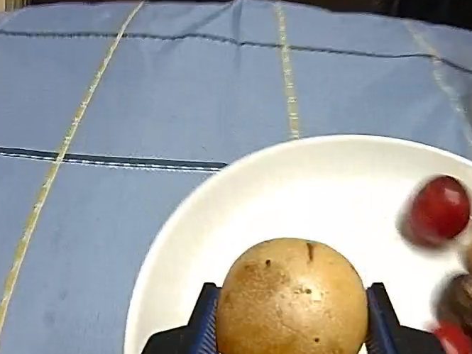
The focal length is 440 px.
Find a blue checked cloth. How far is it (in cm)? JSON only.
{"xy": [146, 116], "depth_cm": 29.7}
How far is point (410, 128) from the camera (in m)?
0.342
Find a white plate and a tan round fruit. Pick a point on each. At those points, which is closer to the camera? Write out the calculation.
White plate: at (343, 190), depth ≈ 25.2 cm
Tan round fruit: at (292, 315), depth ≈ 10.1 cm
Comparison: 10.1 < 25.2
Answer: tan round fruit
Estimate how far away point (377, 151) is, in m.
0.260
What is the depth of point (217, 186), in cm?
21.0
